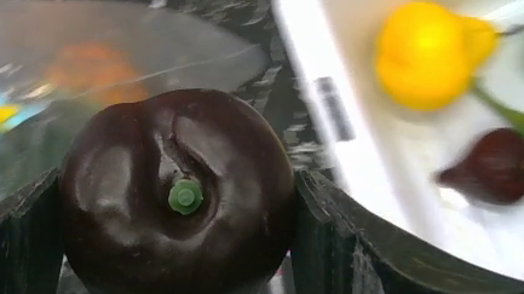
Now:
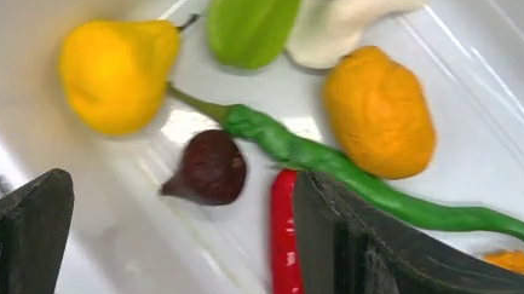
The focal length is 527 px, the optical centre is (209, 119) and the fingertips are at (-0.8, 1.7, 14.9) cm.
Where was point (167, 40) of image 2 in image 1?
[487, 38]
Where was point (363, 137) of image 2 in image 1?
out of view
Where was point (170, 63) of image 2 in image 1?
[481, 61]
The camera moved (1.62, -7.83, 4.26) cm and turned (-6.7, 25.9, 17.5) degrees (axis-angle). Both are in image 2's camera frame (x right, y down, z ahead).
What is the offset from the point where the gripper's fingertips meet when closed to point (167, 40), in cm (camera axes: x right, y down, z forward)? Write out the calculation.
In image 1: (487, 38)
Lens distortion: small
With the camera's turn undone = (487, 38) rotated by (6.7, -25.9, -17.5) degrees = (192, -54)
Shift in y = -54 - 40 = -94 px
Pixels from centre = -54 - 119 = -173 px
Depth = (focal length · move down - pixels from centre · move ahead) / shift = (527 · (-7.83) - (-173) · 4.26) / (-94) = (-4126.41 - (-736.98)) / (-94) = -3389.43 / (-94) = 36.1 cm
Right of the camera = (x - centre x) · depth / focal length = (167 - 209) · 36.1 / 527 = -2.9 cm
Down from the camera = (y - centre y) · depth / focal length = (40 - 119) · 36.1 / 527 = -5.4 cm
Offset = (right, down, depth) - fingertips = (-2.9, -5.4, 36.1) - (-0.8, 1.7, 14.9) = (-2.1, -7.1, 21.2) cm
Between the fingers? no
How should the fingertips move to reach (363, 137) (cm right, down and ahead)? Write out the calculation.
In image 1: out of view, so can't triangulate
Depth ≈ 32.6 cm
Right of the camera = (x - centre x) · depth / focal length = (363 - 209) · 32.6 / 527 = 9.5 cm
Down from the camera = (y - centre y) · depth / focal length = (137 - 119) · 32.6 / 527 = 1.1 cm
Offset = (right, down, depth) - fingertips = (9.5, 1.1, 32.6) - (-0.8, 1.7, 14.9) = (10.3, -0.6, 17.7) cm
Between the fingers? no
